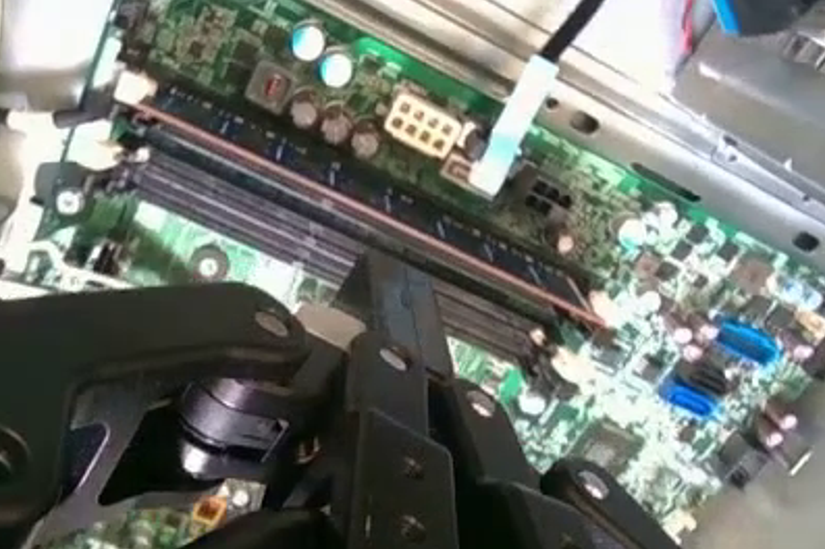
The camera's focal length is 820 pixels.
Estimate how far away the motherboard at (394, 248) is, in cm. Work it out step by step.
True size ≈ 24.0 cm
Endpoints: (101, 116), (808, 435)
Size in pixels = √((808 − 101)² + (435 − 116)²) = 776 px
Depth = focal length × true size ÷ size in pixels = 820 × 24.0 ÷ 776 = 25.4 cm
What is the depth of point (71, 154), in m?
0.215
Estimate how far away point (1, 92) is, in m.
0.229
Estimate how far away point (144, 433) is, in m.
0.105
